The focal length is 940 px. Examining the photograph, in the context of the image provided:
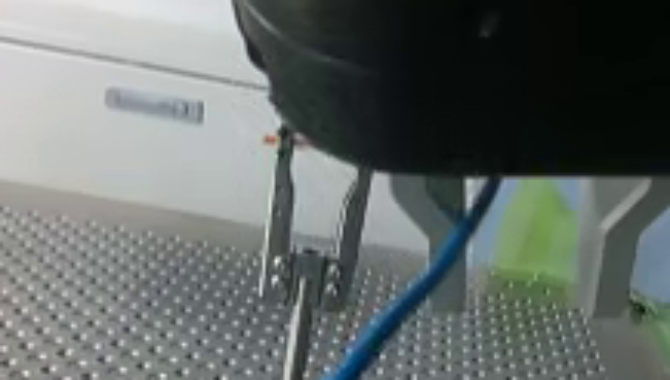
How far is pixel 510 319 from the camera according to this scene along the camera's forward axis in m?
0.642

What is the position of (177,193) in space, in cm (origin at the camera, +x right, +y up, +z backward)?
(-20.0, -0.5, -124.2)

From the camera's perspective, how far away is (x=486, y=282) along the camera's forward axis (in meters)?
0.705

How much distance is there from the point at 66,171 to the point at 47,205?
0.533 m

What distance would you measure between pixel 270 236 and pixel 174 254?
0.353m

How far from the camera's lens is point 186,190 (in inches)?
48.82

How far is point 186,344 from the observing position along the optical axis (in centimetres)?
53.9

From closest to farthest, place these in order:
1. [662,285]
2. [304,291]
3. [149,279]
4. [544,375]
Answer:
[304,291], [544,375], [149,279], [662,285]

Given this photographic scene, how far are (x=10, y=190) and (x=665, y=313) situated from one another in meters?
0.512

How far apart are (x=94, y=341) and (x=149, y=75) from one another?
723 millimetres

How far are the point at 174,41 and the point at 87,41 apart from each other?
0.122 m

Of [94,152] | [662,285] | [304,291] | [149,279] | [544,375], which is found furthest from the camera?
[94,152]

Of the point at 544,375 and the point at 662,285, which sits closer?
the point at 544,375

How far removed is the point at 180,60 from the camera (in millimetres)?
1231

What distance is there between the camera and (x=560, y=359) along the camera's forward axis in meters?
0.589

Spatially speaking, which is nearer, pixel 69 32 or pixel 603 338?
pixel 603 338

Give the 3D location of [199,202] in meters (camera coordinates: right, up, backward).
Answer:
(-0.173, -0.017, -1.242)

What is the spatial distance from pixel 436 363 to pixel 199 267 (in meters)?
0.190

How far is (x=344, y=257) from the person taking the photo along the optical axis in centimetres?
33.6

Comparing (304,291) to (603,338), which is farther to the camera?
(603,338)

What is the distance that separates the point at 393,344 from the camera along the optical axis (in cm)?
57.8

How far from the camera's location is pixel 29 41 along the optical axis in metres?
1.216

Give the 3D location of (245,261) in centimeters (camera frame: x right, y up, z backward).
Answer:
(-6.3, -5.1, -68.1)
